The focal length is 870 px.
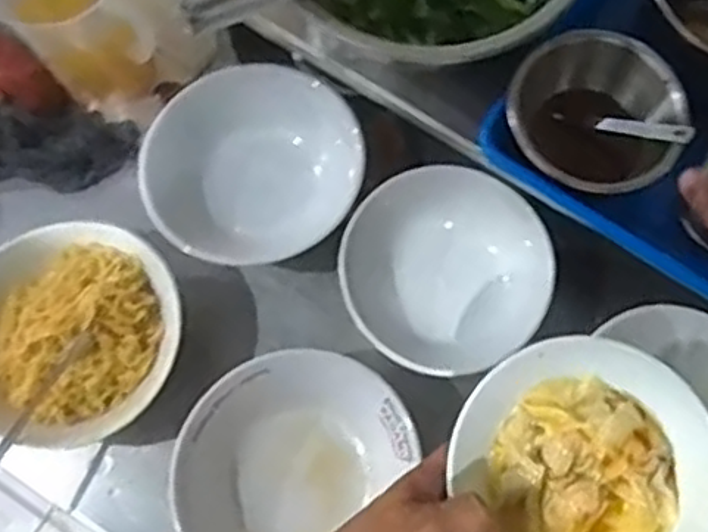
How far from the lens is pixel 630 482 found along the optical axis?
1.621ft

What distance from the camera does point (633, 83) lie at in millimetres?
544

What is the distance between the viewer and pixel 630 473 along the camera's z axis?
49.6cm

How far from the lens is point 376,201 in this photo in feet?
2.12

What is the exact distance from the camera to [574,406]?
508mm

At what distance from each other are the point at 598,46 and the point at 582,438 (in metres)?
0.24

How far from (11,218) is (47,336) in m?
0.14

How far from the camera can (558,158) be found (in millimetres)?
599

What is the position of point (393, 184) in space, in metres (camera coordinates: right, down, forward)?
(0.033, -0.061, 0.648)

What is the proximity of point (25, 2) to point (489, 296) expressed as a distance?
41.0 centimetres

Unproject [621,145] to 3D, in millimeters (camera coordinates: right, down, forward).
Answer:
(186, -83, 577)

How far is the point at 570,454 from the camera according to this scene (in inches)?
19.68

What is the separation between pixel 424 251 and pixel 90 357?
0.798 ft

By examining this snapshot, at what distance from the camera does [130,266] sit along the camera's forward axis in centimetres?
64.6

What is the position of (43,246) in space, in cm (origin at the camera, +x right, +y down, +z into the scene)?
(-21.5, -1.6, 65.2)

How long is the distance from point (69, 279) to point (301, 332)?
167mm

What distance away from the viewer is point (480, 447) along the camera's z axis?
49.8 cm
